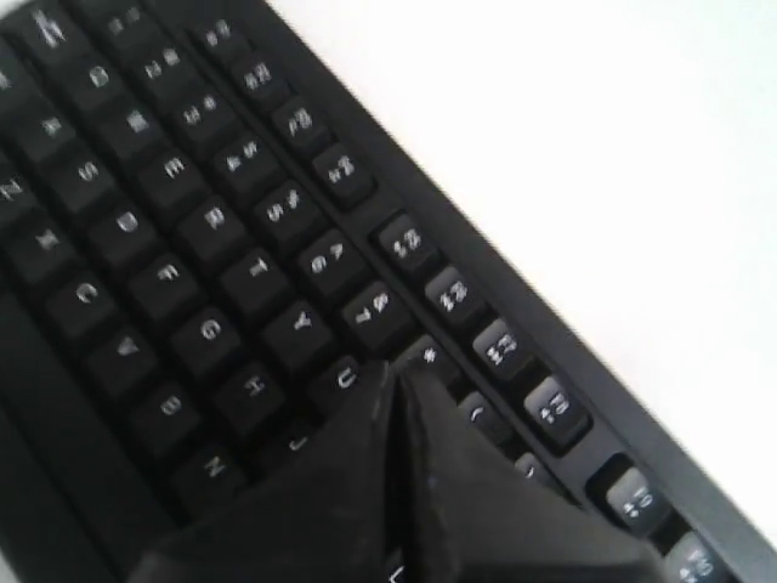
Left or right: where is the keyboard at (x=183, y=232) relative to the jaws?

left

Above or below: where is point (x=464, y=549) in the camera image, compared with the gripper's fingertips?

below

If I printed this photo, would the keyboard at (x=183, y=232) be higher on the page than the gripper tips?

yes

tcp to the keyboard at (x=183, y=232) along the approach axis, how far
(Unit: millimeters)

roughly 55 millimeters

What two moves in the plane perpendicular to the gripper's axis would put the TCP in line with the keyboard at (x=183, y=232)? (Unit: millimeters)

left 56 millimeters / up 26 millimeters

